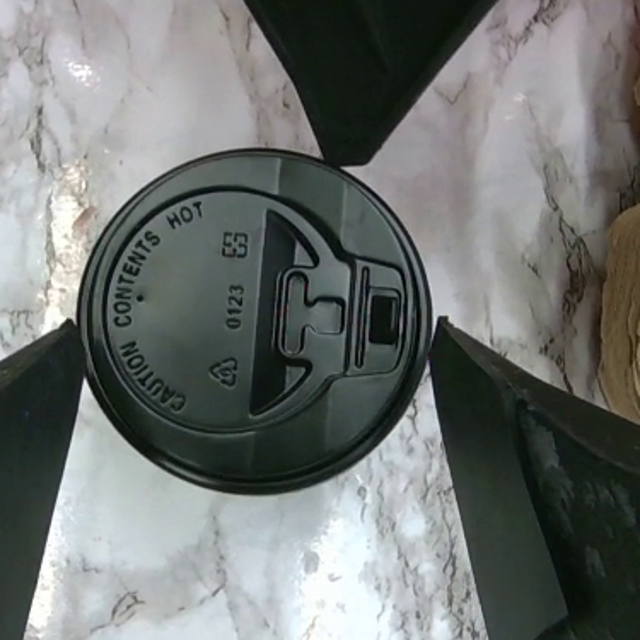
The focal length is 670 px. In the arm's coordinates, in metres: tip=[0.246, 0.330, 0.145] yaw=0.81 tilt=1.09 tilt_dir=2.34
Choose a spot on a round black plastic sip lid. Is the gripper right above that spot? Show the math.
Round black plastic sip lid: pixel (255, 316)
Going straight down, the gripper lands at: (252, 351)
Offset right in the image ≈ 0.000 m
Offset up in the image ≈ 0.008 m
Image right, in the arm's axes = (cos(yaw), sin(yaw)) = (cos(0.81), sin(0.81)) = (0.689, 0.724)
Image up, in the arm's axes = (-sin(yaw), cos(yaw)) = (-0.724, 0.689)
Move = offset right × image right + offset up × image up = 0.000 × (0.689, 0.724) + 0.008 × (-0.724, 0.689) = (-0.006, 0.006) m
New position = tip + move = (0.246, 0.330) + (-0.006, 0.006) = (0.240, 0.336) m
Length of the move = √((-0.006)² + 0.006²) = 0.008 m
Lined up (within 0.02 m)? 0.008 < 0.02, so yes
